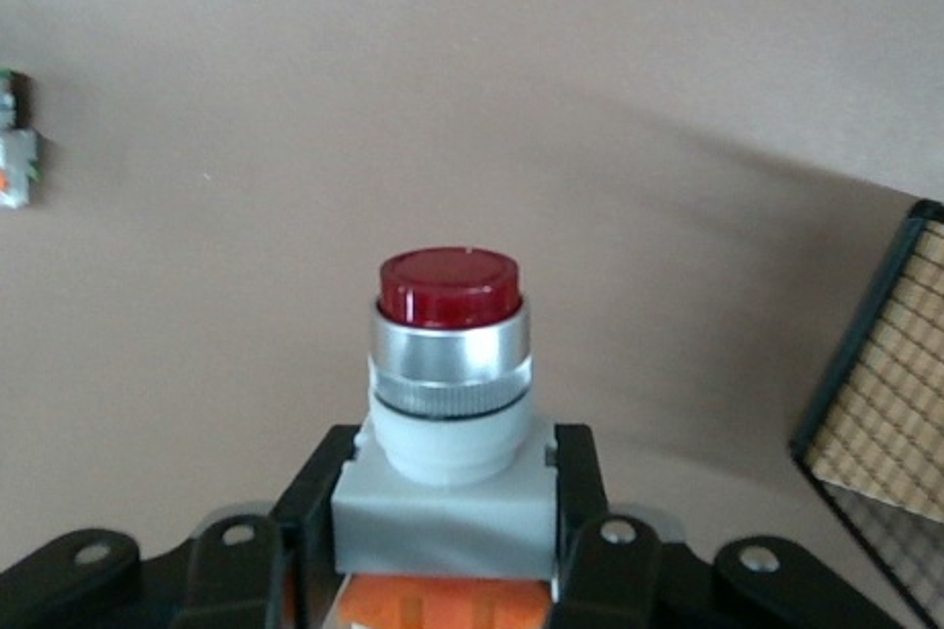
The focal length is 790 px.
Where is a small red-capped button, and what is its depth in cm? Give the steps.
Pixel: (454, 288)
Opposite edges: (381, 287), (517, 287)
Span in the image = 517 − 381 = 136 px
Physical span ≈ 2.4 cm
Depth = focal length × physical span ÷ span in the image = 790 × 2.4 ÷ 136 = 13.9 cm
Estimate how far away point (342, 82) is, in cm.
38.4
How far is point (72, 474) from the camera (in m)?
0.420
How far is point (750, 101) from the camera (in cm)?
39.6
